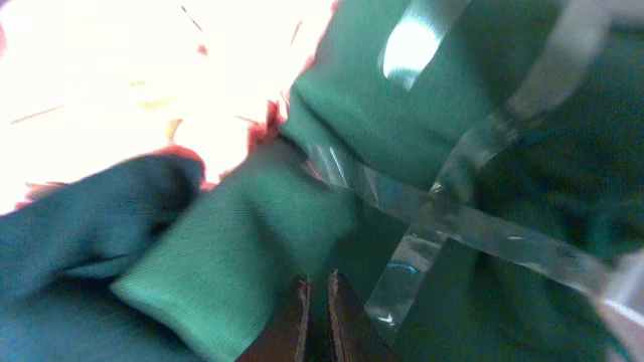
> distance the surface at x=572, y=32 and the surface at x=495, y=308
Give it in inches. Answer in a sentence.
The straight-line distance between the surface at x=572, y=32 and the surface at x=495, y=308 is 3.2 inches.
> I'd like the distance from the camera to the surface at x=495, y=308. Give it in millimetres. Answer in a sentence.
The z-distance from the camera to the surface at x=495, y=308 is 96 millimetres.
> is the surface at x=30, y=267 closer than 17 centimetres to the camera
Yes
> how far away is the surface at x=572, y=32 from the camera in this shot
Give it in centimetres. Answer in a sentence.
Looking through the camera, the surface at x=572, y=32 is about 8.9 centimetres away.
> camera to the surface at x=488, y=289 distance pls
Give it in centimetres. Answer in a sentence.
The surface at x=488, y=289 lies at roughly 9.9 centimetres from the camera.
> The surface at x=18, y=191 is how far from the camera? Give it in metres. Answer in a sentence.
The distance from the camera to the surface at x=18, y=191 is 0.117 metres.
